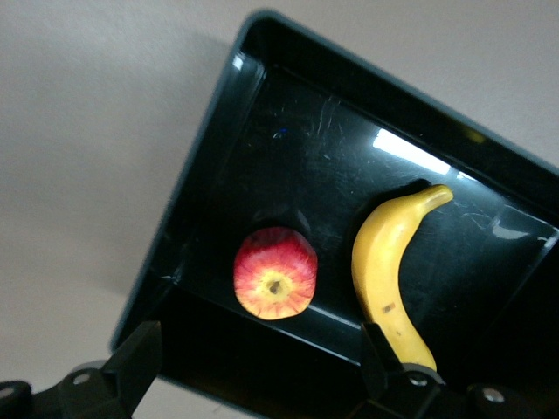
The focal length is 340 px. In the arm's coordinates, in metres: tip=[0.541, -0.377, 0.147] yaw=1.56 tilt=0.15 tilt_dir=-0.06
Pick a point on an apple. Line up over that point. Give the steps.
Apple: at (275, 273)
Where the gripper would land: (269, 268)
Offset right in the image ≈ 0.005 m
Offset up in the image ≈ -0.004 m
Image right, in the arm's axes = (cos(yaw), sin(yaw)) = (cos(1.56), sin(1.56)) = (0.011, 1.000)
Image up, in the arm's axes = (-sin(yaw), cos(yaw)) = (-1.000, 0.011)
Move = offset right × image right + offset up × image up = 0.005 × (0.011, 1.000) + (-0.004) × (-1.000, 0.011) = (0.004, 0.005) m
New position = tip + move = (0.541, -0.377) + (0.004, 0.005) = (0.545, -0.372) m
Length of the move = √(0.004² + 0.005²) = 0.006 m
Already lined up (within 0.02 m)? 0.006 < 0.02, so yes
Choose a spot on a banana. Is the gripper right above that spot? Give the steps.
Banana: at (384, 271)
Where the gripper would land: (269, 268)
Offset right in the image ≈ 0.094 m
Offset up in the image ≈ -0.016 m
Image right, in the arm's axes = (cos(yaw), sin(yaw)) = (cos(1.56), sin(1.56)) = (0.011, 1.000)
Image up, in the arm's axes = (-sin(yaw), cos(yaw)) = (-1.000, 0.011)
Move = offset right × image right + offset up × image up = 0.094 × (0.011, 1.000) + (-0.016) × (-1.000, 0.011) = (0.017, 0.094) m
New position = tip + move = (0.541, -0.377) + (0.017, 0.094) = (0.558, -0.283) m
Length of the move = √(0.017² + 0.094²) = 0.096 m
Lined up (within 0.02 m)? 0.096 ≥ 0.02, so no
